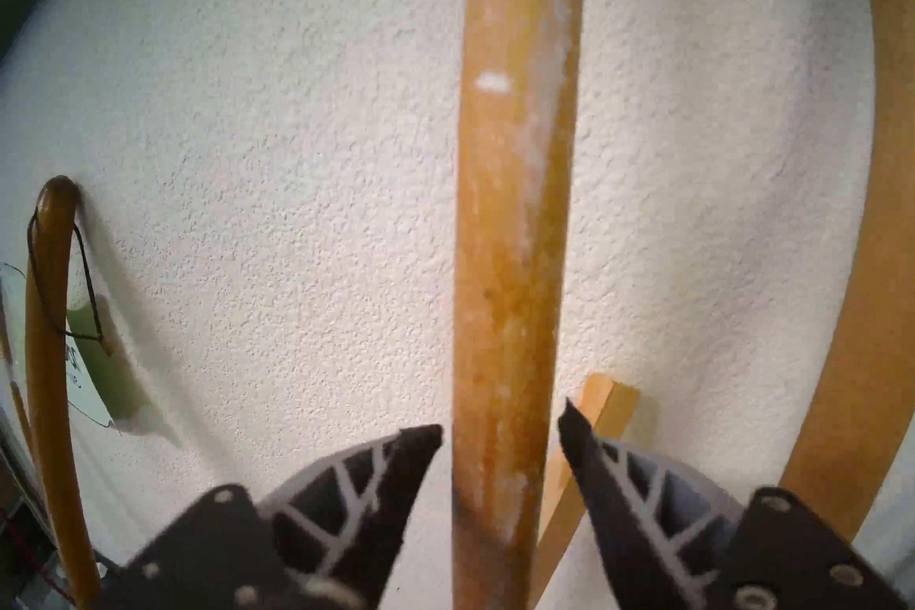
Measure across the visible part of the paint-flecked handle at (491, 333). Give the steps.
Physical size ~ 2.4 cm
Edges: (453, 331), (558, 337)
Apparent size = sqrt((558 - 453)**2 + (337 - 331)**2) = 105 px
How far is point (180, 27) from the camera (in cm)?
13.8
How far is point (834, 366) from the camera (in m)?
0.096
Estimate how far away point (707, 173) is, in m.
0.143
